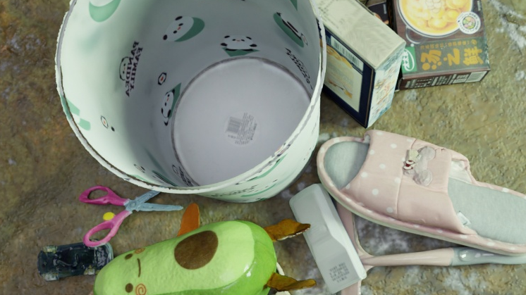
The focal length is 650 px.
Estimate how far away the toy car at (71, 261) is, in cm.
76.8
